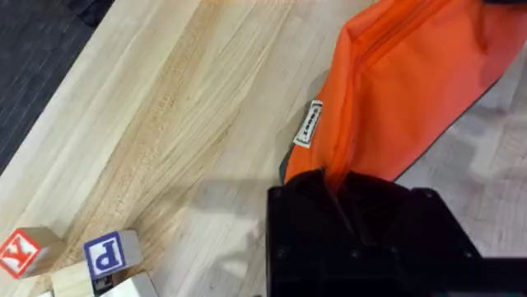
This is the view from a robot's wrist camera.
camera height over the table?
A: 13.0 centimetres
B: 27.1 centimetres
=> B
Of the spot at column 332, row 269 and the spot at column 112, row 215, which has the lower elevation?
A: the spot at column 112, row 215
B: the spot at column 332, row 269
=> A
